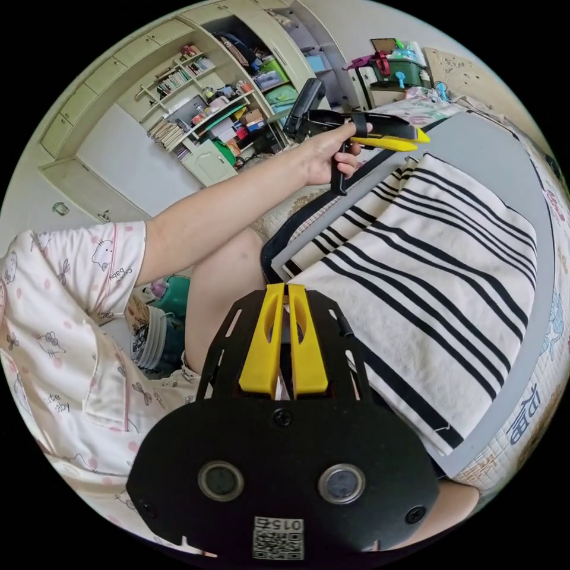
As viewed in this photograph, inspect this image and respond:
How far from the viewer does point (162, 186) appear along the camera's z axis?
5.667ft

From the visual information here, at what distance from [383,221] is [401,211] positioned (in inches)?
1.37

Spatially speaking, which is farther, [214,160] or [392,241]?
[214,160]

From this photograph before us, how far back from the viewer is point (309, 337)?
3.08 inches

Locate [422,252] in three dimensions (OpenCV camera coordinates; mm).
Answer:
(173, -45, 163)

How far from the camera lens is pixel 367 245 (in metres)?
0.202

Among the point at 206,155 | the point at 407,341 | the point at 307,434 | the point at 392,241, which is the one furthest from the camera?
the point at 206,155

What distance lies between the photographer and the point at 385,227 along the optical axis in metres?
0.199

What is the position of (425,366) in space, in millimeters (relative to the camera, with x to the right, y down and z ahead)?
(146, 80, 124)

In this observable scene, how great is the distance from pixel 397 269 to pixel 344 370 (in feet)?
0.549

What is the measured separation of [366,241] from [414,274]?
7.4cm

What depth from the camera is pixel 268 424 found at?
0.042 metres

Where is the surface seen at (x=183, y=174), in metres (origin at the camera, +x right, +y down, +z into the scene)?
(-1.380, -1.577, 1.786)

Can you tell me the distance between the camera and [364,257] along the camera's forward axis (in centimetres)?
19.9

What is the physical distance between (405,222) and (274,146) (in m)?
2.284

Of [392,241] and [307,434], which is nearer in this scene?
[307,434]

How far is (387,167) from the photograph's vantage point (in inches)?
10.20

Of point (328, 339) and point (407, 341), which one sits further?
point (407, 341)

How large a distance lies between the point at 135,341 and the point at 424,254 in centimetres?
102.9

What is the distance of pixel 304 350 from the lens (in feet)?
0.238

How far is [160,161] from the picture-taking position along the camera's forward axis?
4.847ft

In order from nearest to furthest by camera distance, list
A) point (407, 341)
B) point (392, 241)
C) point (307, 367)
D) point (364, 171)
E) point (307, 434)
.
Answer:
point (307, 434)
point (307, 367)
point (407, 341)
point (392, 241)
point (364, 171)
